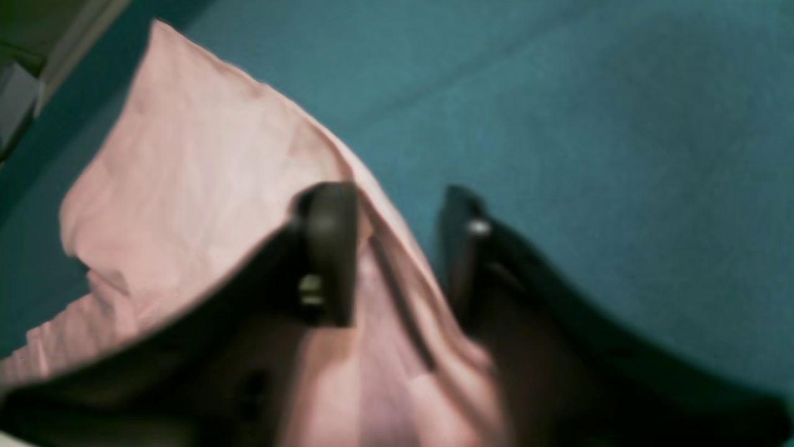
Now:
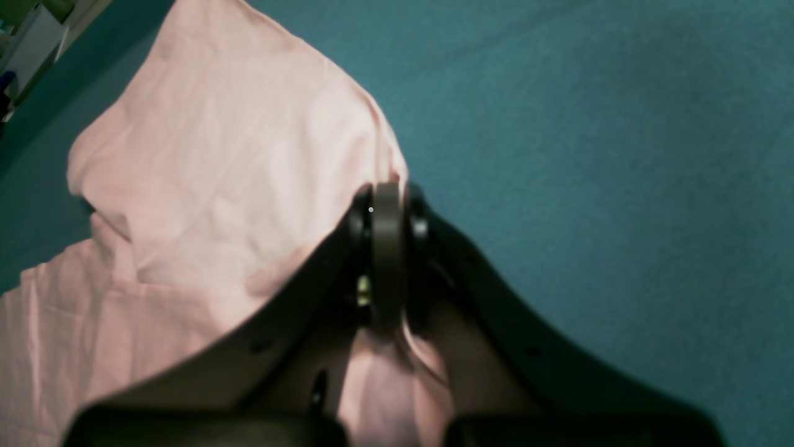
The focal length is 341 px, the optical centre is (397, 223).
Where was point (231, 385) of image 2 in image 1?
on the gripper
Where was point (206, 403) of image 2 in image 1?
on the gripper
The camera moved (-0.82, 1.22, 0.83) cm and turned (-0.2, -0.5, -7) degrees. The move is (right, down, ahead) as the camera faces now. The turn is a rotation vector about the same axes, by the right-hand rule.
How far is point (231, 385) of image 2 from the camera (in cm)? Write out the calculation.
In image 1: it moves with the camera, so can't triangulate
Estimated depth ≈ 4.9 cm
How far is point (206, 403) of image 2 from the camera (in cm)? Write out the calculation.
In image 1: it moves with the camera, so can't triangulate
Estimated depth ≈ 4.6 cm
